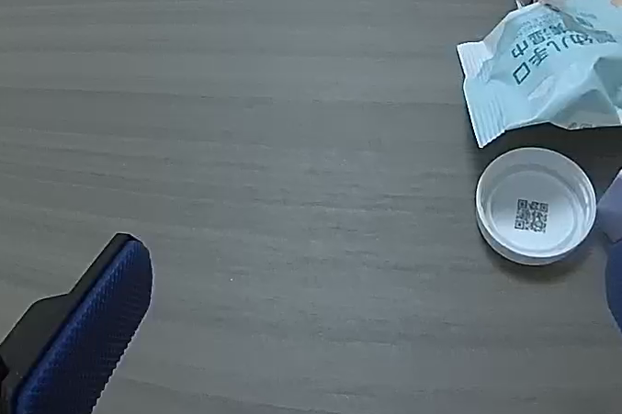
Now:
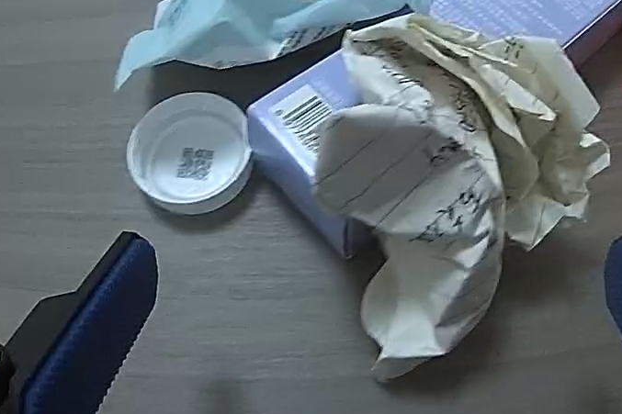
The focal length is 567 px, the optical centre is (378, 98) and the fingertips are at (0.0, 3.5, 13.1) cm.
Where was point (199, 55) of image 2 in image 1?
[563, 118]
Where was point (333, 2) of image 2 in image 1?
out of view
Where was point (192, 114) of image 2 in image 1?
[526, 167]
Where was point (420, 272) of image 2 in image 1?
out of view
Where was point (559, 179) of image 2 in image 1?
out of view
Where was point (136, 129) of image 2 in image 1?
[480, 181]
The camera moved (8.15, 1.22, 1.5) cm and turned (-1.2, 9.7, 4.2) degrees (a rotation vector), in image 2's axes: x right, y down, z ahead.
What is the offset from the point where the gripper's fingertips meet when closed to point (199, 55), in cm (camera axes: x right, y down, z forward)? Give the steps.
Same point in image 1: (563, 118)
Lens distortion: small
Without the rotation = (563, 118) rotated by (1.2, -9.7, -4.2) degrees = (462, 96)
Parallax in x = 462 - 199 = 263 px
Pixels from centre = 462 - 378 = 84 px
Depth = (focal length · move right - pixels from centre · move ahead) / parallax = (567 · 8.15 - 84 · 1.5) / 263 = (4621.05 - 126) / 263 = 4495.05 / 263 = 17.1 cm
Right of the camera ≈ -5.6 cm
Down from the camera ≈ -1.3 cm
Offset = (right, down, depth) - fingertips = (-5.6, -1.3, 17.1) - (0.0, 3.5, 13.1) = (-5.6, -4.8, 4.0) cm
Would the fingertips close on that exact spot? no
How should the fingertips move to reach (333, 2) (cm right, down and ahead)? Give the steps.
Same point in image 1: out of view, so can't triangulate
Estimated depth ≈ 16.8 cm
Right of the camera = (x - centre x) · depth / focal length = (333 - 378) · 16.8 / 567 = -1.3 cm
Down from the camera = (y - centre y) · depth / focal length = (2 - 98) · 16.8 / 567 = -2.8 cm
Offset = (right, down, depth) - fingertips = (-1.3, -2.8, 16.8) - (0.0, 3.5, 13.1) = (-1.3, -6.3, 3.7) cm
Would the fingertips close on that exact spot? no
